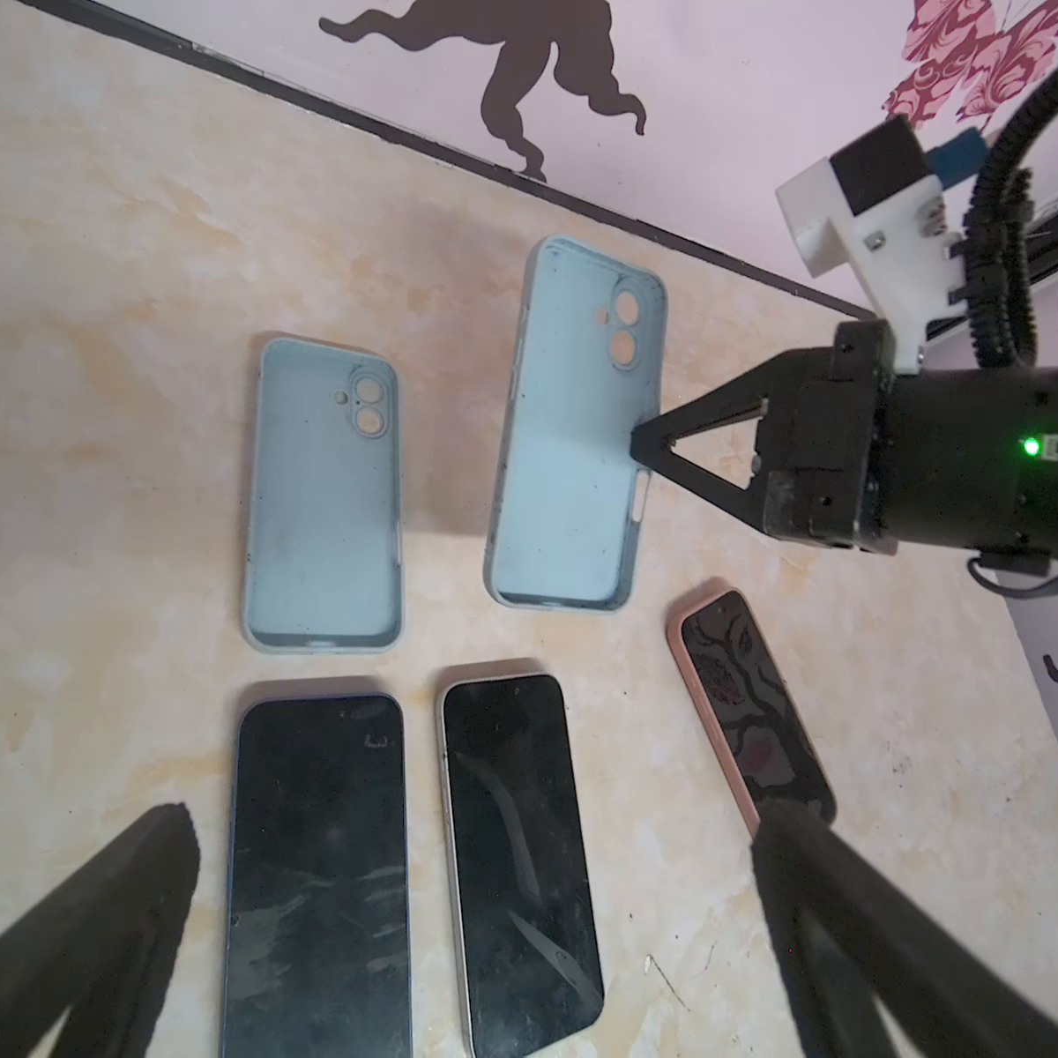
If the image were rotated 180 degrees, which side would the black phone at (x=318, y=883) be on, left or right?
Right.
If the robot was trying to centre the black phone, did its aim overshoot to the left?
No.
